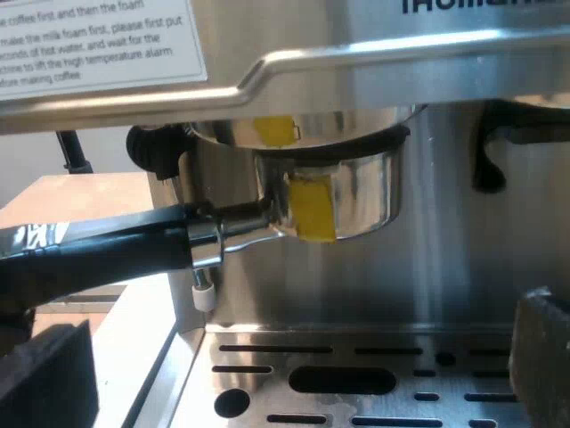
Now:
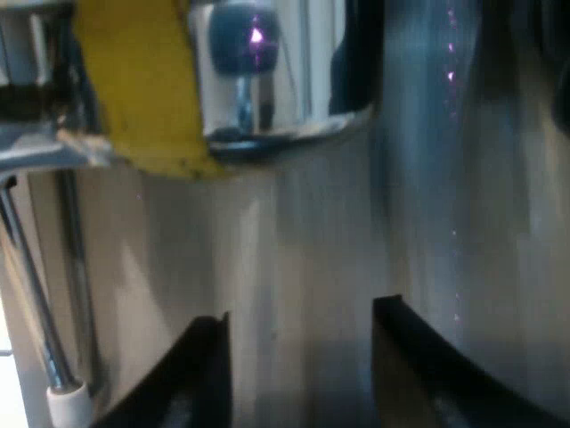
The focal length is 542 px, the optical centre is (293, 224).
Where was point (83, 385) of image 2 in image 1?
[212, 285]
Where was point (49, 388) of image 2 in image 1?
[193, 286]
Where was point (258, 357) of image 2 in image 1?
[317, 266]
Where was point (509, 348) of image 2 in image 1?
[464, 256]
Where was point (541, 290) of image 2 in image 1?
[481, 223]
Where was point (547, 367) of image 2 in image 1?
[486, 267]
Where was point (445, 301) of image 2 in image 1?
[426, 231]
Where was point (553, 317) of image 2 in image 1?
[488, 238]
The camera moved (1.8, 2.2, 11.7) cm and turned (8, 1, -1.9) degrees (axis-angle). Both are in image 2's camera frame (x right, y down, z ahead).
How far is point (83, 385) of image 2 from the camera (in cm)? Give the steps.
Same point in image 1: (212, 285)
Lens distortion: small
Corrected for the turn = (212, 285) rotated by (-8, -1, 1.9) degrees = (197, 361)
Disparity in x = 197 − 83 = 114 px
Pixels from centre = 197 − 293 = -96 px
Depth = (focal length × move right − pixels from centre × move ahead) ÷ disparity = (542 × 1.8 − (-96) × 11.7) ÷ 114 = (975.6 − (-1123.2)) ÷ 114 = 2098.8 ÷ 114 = 18.4 cm
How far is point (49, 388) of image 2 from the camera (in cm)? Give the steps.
Same point in image 1: (193, 286)
Lens distortion: small
Corrected for the turn = (193, 286) rotated by (-8, -1, 1.9) degrees = (177, 361)
Disparity in x = 177 − 49 = 128 px
Pixels from centre = 177 − 293 = -116 px
Depth = (focal length × move right − pixels from centre × move ahead) ÷ disparity = (542 × 1.8 − (-116) × 11.7) ÷ 128 = (975.6 − (-1357.2)) ÷ 128 = 2332.8 ÷ 128 = 18.2 cm
